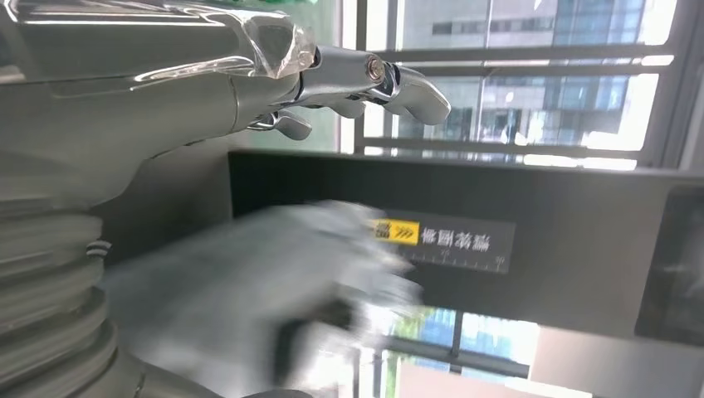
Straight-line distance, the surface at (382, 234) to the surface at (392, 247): 1.6 centimeters.
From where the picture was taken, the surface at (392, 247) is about 35.5 centimeters away.
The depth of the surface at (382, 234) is 35.6 centimeters.
